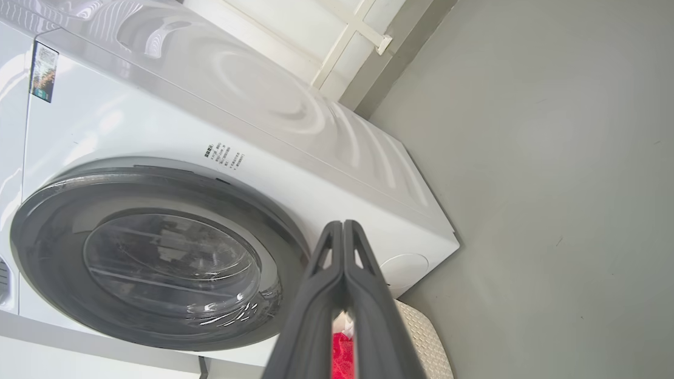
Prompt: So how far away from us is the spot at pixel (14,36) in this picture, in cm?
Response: 31 centimetres

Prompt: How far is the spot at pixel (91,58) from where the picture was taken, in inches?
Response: 14 inches

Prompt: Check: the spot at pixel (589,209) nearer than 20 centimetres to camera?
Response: no

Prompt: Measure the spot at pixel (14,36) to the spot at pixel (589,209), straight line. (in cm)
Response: 76 centimetres

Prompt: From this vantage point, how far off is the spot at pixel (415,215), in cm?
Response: 54 centimetres

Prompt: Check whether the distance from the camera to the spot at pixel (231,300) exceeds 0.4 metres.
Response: yes

